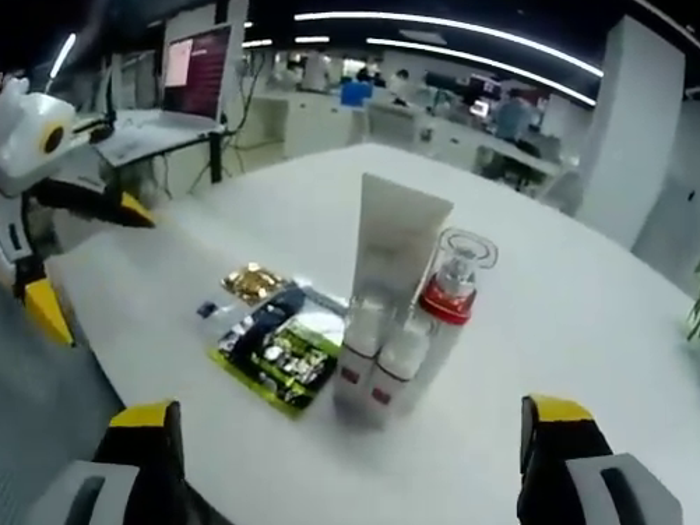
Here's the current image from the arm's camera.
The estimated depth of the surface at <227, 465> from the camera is 0.181m.
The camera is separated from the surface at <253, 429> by 0.214m.
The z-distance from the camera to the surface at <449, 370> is 0.294m.
